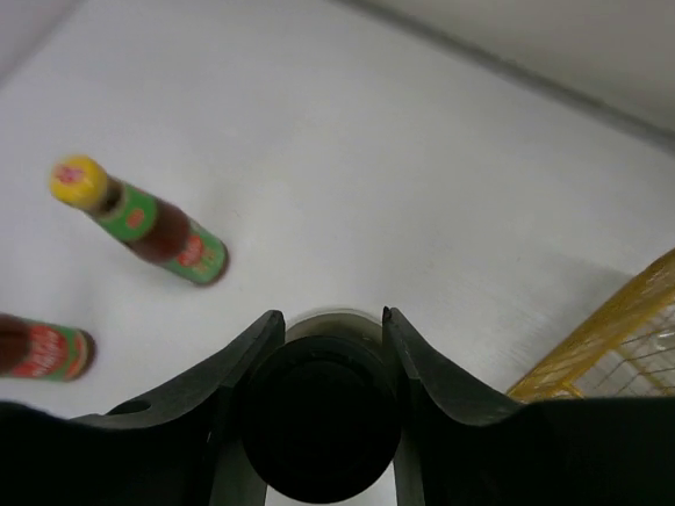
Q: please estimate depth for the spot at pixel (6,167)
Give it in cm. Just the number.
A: 55.6
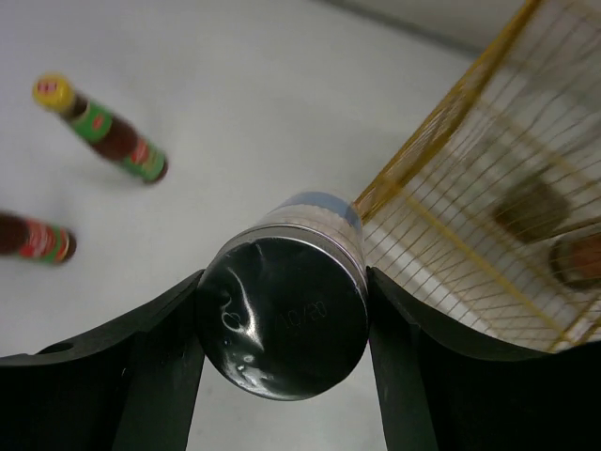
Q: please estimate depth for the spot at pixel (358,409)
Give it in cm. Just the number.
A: 41.7
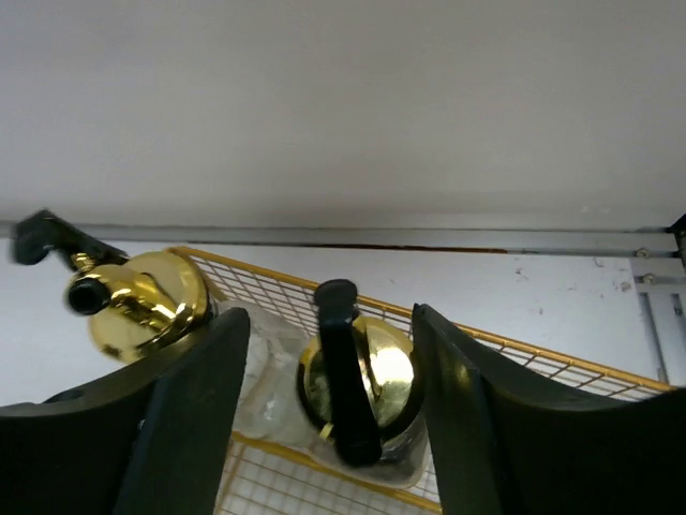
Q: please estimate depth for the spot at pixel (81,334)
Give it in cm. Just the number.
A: 45.7
